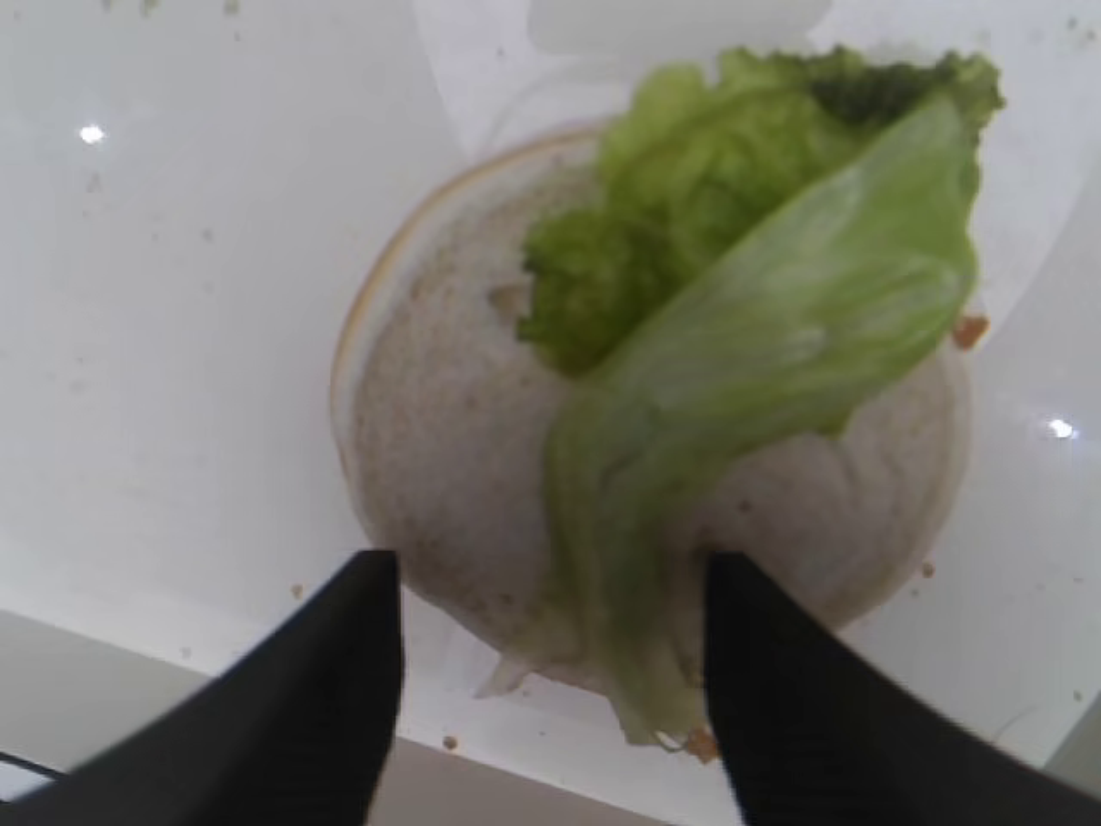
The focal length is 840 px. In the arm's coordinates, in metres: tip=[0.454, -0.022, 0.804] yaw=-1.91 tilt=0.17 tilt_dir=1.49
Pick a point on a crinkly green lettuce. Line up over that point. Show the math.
Crinkly green lettuce: pixel (757, 310)
Going straight down, the gripper lands at: (564, 578)
Offset right in the picture ≈ 0.024 m
Offset up in the picture ≈ 0.048 m
Picture right, in the arm's axes = (cos(yaw), sin(yaw)) = (cos(-1.91), sin(-1.91)) = (-0.333, -0.943)
Picture up, in the arm's axes = (-sin(yaw), cos(yaw)) = (0.943, -0.333)
Move = offset right × picture right + offset up × picture up = 0.024 × (-0.333, -0.943) + 0.048 × (0.943, -0.333) = (0.037, -0.039) m
Target = tip + move = (0.454, -0.022) + (0.037, -0.039) = (0.491, -0.061) m
Length of the move = √(0.037² + (-0.039)²) = 0.054 m
Lined up before moving (within 0.02 m)? 0.054 ≥ 0.02, so no
